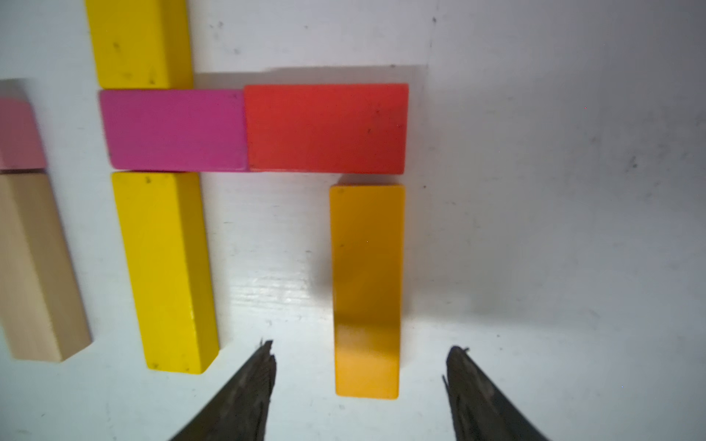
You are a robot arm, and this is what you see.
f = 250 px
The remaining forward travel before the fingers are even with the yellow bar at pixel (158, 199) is 1.4 in.
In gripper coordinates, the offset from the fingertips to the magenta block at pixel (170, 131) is 3.1 in left, 2.9 in up and 1.6 in forward.
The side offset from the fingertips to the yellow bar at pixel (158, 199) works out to 3.5 in left.
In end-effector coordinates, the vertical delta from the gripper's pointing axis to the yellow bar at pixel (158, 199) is 1.9 in up.
